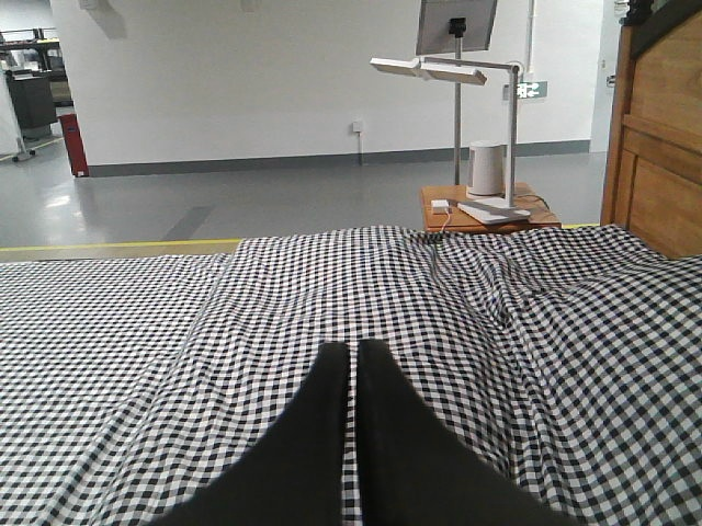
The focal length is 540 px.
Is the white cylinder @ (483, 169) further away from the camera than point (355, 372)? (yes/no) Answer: Yes.
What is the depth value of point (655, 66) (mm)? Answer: 1182 mm.
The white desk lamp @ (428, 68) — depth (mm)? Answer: 1505 mm.
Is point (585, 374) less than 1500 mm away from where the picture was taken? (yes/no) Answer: Yes.
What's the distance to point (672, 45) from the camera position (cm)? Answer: 108.9 cm.
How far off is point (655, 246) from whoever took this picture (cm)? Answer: 129.8 cm.
